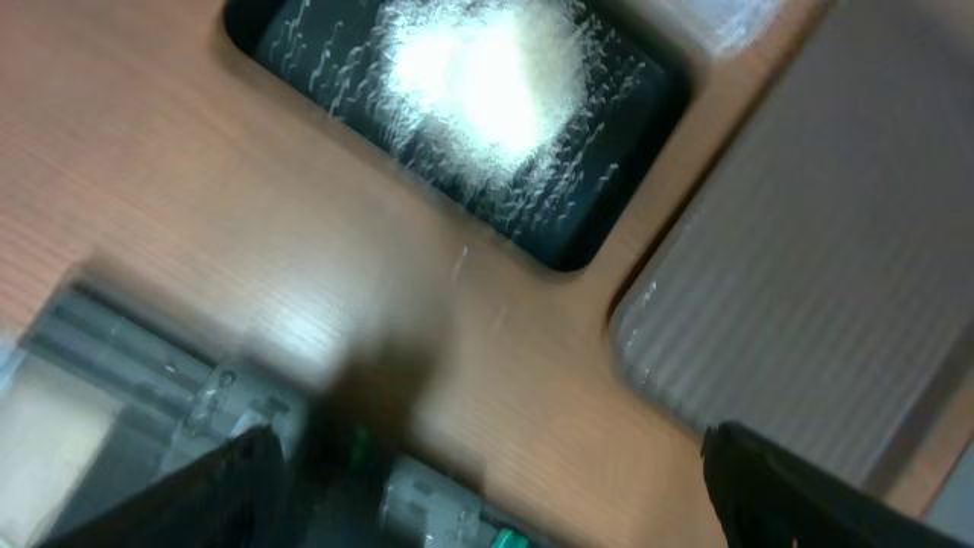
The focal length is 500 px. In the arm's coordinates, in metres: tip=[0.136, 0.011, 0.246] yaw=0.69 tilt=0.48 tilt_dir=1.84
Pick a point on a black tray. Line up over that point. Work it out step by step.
Black tray: at (556, 221)
Going straight down, the gripper lands at: (413, 313)
Gap right in the picture ≈ 0.102 m
Gap up in the picture ≈ 0.067 m
Picture right, in the arm's axes = (cos(yaw), sin(yaw)) = (cos(0.69), sin(0.69)) = (0.771, 0.637)
Picture up, in the arm's axes = (-sin(yaw), cos(yaw)) = (-0.637, 0.771)
Move = gap right · picture right + gap up · picture up = 0.102 · (0.771, 0.637) + 0.067 · (-0.637, 0.771) = (0.036, 0.117) m
Target = tip + move = (0.136, 0.011) + (0.036, 0.117) = (0.172, 0.128) m
Length of the move = √(0.036² + 0.117²) = 0.122 m
Lined up before the move (within 0.02 m)? 0.122 ≥ 0.02, so no
